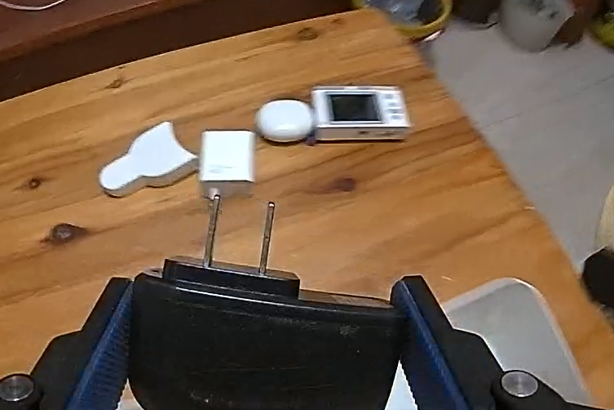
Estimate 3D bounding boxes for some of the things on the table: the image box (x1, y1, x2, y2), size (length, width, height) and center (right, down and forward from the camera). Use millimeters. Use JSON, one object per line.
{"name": "white cube charger", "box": [198, 131, 254, 198], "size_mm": [55, 45, 26], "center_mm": [-69, -30, 432]}
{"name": "white plastic scraper", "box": [99, 121, 197, 197], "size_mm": [81, 55, 22], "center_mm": [-145, -32, 429]}

